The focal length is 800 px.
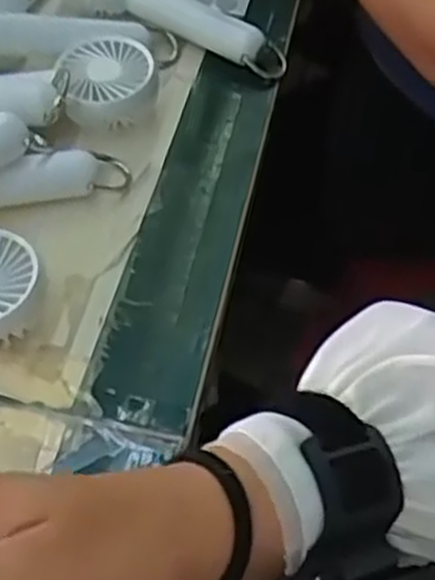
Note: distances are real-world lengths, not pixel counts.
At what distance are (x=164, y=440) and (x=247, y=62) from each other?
242 millimetres

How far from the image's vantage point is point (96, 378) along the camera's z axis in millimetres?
377

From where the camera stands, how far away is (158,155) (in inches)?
17.72

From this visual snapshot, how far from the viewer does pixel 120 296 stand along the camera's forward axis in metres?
0.402

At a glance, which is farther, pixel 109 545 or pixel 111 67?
pixel 111 67

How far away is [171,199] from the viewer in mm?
437

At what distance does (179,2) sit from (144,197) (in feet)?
0.466

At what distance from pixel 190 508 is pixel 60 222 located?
20.6 centimetres

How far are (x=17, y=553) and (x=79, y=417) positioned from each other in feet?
0.490

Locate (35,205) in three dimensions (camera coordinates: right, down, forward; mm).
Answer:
(-94, -44, 421)

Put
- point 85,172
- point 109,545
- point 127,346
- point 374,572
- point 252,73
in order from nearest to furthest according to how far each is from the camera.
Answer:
point 109,545
point 374,572
point 127,346
point 85,172
point 252,73

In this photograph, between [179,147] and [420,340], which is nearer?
[420,340]

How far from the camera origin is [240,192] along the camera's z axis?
444 mm

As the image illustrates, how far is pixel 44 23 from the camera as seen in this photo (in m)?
0.459

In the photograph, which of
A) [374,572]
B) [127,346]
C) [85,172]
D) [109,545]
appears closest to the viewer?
[109,545]

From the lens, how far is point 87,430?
1.192ft

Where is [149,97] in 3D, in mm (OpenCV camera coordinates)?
(-39, -112, 461)

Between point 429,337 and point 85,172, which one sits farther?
point 85,172

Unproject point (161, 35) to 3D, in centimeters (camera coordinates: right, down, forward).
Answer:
(-3.5, -16.2, 50.3)

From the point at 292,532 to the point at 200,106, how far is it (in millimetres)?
283

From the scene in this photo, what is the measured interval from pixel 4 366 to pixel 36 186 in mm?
98

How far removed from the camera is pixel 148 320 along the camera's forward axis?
1.295ft

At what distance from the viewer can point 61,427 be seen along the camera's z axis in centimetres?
36.4
